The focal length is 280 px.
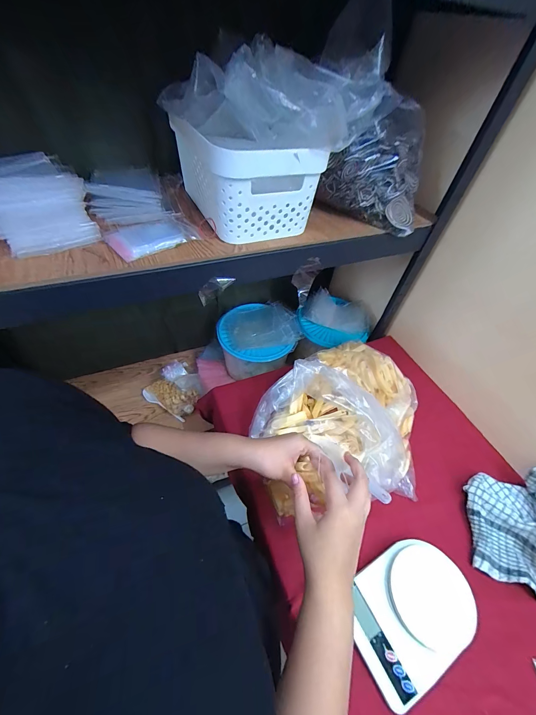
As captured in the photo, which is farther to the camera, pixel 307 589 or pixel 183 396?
pixel 183 396

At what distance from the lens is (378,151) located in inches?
17.44

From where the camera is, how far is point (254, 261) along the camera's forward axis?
420 millimetres

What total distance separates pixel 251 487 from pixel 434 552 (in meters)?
0.295

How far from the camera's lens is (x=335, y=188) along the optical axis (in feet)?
1.565

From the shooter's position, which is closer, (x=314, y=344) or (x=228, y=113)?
(x=228, y=113)

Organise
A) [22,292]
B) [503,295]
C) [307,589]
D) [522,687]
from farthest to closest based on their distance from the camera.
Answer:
[503,295] → [522,687] → [22,292] → [307,589]

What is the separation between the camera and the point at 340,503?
31.0 centimetres

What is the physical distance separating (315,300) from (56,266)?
0.589m

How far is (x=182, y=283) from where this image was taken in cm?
40.0

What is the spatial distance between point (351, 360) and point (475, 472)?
0.315 metres

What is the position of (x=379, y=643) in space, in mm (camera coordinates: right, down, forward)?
(147, 376, 372)

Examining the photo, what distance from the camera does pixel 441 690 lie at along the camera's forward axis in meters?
0.358

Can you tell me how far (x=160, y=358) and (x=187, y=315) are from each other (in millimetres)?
264

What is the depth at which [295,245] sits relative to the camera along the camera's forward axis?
1.441 feet

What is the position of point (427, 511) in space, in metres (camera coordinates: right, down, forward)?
(0.274, 0.265, 0.485)

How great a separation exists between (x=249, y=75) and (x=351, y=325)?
567 millimetres

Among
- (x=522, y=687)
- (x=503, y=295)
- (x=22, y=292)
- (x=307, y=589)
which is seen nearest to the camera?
(x=307, y=589)

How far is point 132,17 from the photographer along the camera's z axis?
0.326 metres

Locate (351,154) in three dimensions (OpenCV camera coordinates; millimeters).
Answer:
(129, -315, 440)

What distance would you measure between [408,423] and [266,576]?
1.206 ft

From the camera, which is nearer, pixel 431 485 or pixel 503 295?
pixel 431 485

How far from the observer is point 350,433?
54.4 centimetres
